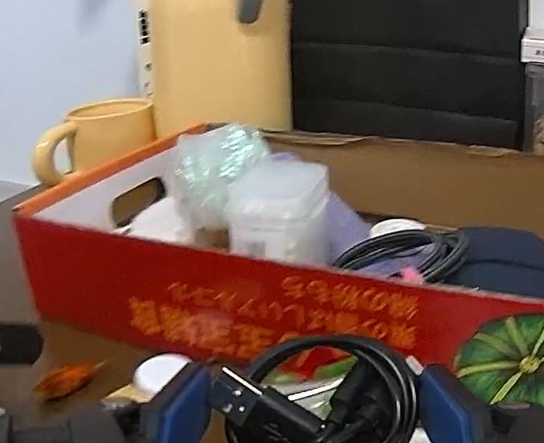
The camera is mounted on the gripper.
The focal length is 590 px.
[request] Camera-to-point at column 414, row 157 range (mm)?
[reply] 448 millimetres
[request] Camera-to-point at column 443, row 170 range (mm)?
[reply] 441 millimetres
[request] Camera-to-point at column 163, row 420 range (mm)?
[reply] 98 millimetres
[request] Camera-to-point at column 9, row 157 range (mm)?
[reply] 1147 millimetres
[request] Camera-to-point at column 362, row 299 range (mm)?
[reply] 244 millimetres
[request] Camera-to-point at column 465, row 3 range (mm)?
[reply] 536 millimetres
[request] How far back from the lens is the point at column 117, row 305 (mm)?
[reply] 316 millimetres
